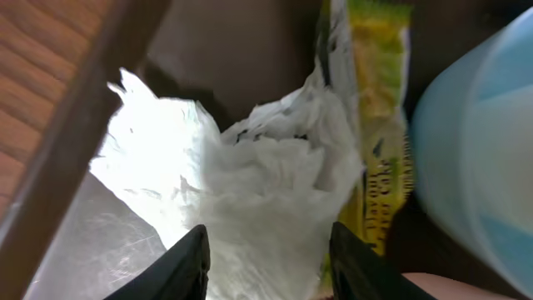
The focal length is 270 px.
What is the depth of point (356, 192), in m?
0.112
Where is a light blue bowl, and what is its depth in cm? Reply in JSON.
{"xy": [478, 142], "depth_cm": 9.6}
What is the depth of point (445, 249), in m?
0.143
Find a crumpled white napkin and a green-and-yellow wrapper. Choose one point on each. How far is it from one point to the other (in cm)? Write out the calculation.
Crumpled white napkin: pixel (249, 167), depth ≈ 10.5 cm
Green-and-yellow wrapper: pixel (379, 125), depth ≈ 11.5 cm
Gap in the image plane ≈ 5.7 cm
Depth gap = 11.5 − 10.5 = 1.0 cm
Distance = √(gap in the image plane² + depth gap²) = √(5.7² + 1.0²) = 5.8 cm
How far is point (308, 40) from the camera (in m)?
0.133
